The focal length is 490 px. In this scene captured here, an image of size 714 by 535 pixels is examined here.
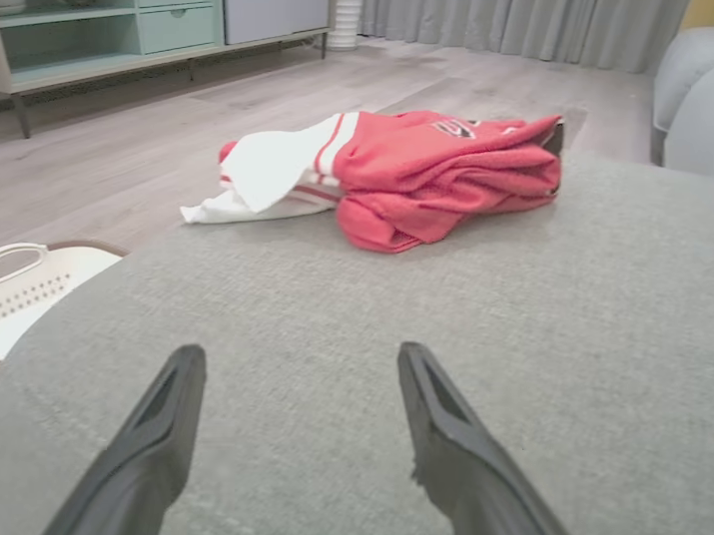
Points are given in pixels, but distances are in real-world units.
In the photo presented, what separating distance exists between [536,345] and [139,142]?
5.224 feet

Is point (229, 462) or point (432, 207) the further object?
point (432, 207)

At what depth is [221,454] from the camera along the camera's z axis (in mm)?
175

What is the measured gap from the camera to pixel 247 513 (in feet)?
0.520

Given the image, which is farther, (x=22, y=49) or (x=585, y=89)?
(x=585, y=89)

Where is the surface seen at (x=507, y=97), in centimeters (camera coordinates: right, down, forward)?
(68.6, -77.6, 242.7)

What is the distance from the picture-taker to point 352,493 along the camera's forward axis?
166mm

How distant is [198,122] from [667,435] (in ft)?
5.979

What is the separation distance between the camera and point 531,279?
0.864ft

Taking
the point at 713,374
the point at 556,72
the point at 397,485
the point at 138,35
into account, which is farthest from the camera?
the point at 556,72

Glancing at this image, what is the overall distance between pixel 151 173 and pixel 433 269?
1.265m

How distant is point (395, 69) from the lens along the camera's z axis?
2.833 meters

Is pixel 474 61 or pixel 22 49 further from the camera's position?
pixel 474 61

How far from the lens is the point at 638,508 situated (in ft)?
0.539

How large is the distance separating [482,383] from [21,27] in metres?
1.983

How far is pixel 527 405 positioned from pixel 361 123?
217 mm

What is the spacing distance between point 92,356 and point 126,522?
0.598ft

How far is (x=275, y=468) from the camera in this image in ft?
0.563

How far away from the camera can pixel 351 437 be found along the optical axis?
18.3 cm

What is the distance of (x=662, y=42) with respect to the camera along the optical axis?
322.4 cm

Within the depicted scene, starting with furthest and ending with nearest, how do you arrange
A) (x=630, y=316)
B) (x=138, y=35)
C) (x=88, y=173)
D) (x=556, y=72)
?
(x=556, y=72) > (x=138, y=35) > (x=88, y=173) > (x=630, y=316)

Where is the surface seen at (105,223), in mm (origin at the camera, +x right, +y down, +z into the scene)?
(-577, -104, 1080)

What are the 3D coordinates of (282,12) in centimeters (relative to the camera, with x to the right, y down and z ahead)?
(-37.1, -124.3, 248.6)
